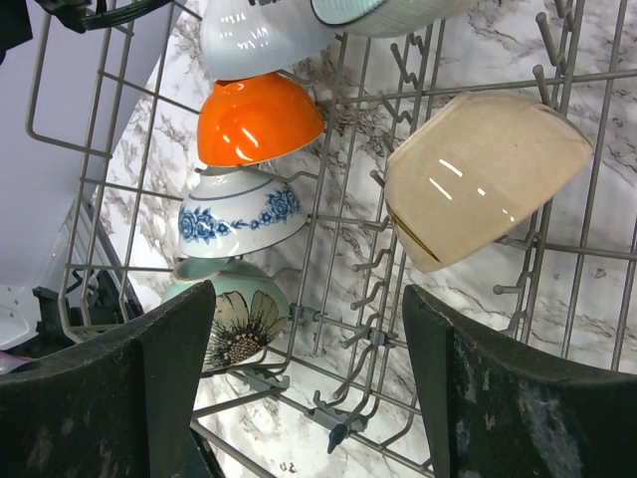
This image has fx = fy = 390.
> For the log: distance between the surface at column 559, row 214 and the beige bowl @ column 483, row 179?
13.7 cm
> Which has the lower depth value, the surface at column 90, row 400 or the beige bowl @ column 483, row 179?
The surface at column 90, row 400
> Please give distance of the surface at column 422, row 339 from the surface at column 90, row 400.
8.7 cm
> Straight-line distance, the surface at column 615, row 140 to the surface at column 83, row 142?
75.6 cm
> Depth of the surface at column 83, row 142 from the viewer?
68.0 cm
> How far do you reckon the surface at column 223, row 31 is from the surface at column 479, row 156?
22.9 cm
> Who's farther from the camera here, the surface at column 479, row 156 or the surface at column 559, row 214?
The surface at column 559, row 214
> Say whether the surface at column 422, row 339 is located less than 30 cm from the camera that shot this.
Yes
